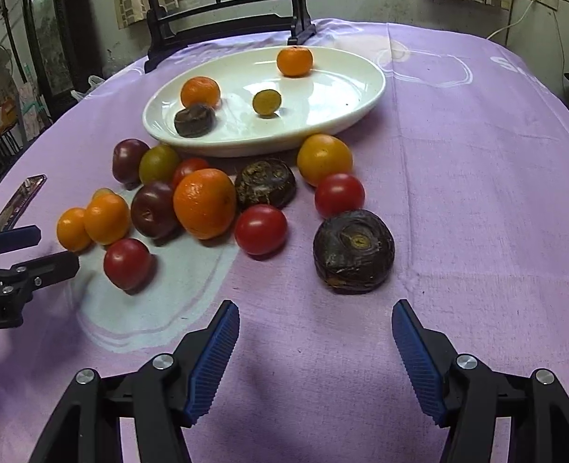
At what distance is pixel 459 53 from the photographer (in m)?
0.347

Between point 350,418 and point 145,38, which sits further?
point 145,38

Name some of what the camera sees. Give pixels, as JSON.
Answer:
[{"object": "white oval plate", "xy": [352, 100]}]

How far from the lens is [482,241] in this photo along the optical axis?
0.481 feet

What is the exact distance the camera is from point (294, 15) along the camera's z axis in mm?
417

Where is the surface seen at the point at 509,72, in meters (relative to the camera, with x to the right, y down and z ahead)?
(0.347, -0.257, 0.300)

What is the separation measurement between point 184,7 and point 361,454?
1504 mm

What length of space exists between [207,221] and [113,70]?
173.2 cm

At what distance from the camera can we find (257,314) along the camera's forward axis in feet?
0.479

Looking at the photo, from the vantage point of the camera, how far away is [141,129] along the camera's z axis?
315mm

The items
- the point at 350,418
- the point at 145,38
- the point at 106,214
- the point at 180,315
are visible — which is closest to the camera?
the point at 350,418

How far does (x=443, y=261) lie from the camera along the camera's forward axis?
14.5cm

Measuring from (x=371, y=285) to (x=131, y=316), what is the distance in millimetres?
142

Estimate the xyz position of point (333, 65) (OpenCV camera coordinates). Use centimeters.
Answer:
(5.7, -20.8, 31.7)

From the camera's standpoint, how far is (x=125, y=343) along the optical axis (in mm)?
143

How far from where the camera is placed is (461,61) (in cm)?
32.5

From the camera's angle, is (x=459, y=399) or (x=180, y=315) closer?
(x=459, y=399)

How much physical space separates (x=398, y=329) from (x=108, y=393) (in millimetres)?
110
